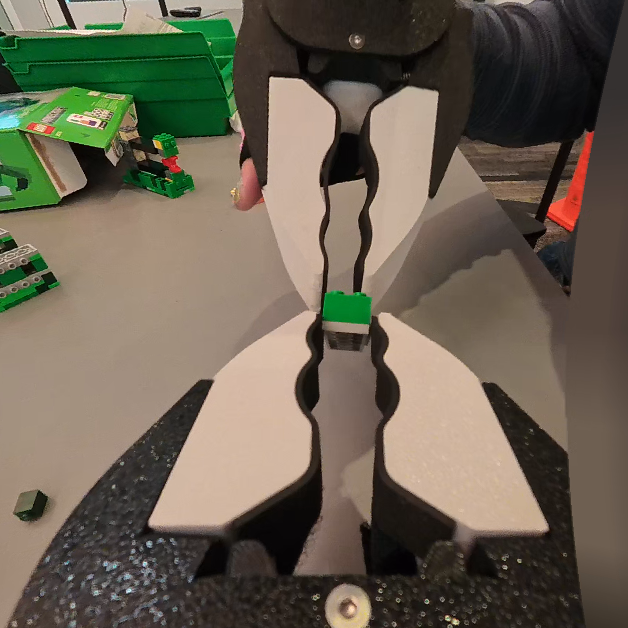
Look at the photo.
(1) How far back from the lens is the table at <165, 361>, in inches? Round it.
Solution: Roughly 10 in from the viewpoint.
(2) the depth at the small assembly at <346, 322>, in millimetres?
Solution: 128 mm or so.
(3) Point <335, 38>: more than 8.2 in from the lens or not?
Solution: no
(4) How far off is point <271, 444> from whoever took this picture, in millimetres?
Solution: Looks like 77 mm.
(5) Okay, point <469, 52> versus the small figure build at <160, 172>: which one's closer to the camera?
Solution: Closer: point <469, 52>
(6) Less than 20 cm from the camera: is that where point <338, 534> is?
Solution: yes
